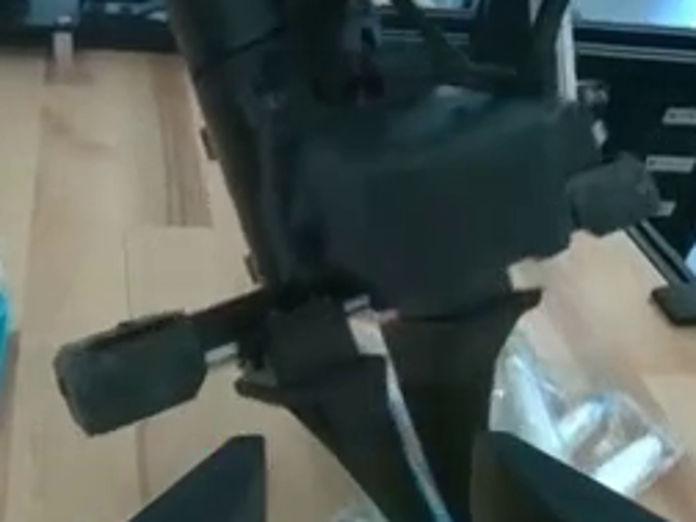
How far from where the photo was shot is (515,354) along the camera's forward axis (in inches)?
15.38

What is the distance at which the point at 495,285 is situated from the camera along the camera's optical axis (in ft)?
0.782

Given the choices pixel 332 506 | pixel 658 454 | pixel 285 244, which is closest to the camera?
pixel 285 244

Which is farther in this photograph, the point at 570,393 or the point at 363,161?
the point at 570,393

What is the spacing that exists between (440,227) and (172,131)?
340 mm

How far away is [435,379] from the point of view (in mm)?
262

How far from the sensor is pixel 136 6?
1.983 ft

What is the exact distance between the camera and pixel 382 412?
253 mm

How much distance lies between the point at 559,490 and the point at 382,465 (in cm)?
17.3

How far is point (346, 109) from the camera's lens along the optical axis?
239 mm

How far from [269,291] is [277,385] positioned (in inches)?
1.03

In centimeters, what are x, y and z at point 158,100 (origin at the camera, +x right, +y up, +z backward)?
(-11.6, 9.7, -54.7)

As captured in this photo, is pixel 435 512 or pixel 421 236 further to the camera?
pixel 435 512

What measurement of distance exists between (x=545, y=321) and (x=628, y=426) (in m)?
0.070

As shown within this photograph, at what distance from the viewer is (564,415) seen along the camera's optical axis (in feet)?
1.196

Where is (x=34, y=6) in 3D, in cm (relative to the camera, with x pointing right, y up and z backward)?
(-20.2, 16.3, -57.2)

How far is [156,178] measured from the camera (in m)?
0.471

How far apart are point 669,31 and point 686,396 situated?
42.8 centimetres

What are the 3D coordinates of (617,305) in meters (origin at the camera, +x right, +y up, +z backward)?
(0.131, -0.022, -0.446)

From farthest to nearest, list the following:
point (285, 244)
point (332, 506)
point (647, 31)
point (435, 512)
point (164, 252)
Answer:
point (647, 31)
point (164, 252)
point (332, 506)
point (435, 512)
point (285, 244)

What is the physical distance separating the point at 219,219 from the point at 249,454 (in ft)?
1.173

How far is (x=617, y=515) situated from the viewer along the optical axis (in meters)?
0.082

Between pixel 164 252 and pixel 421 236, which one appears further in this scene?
pixel 164 252
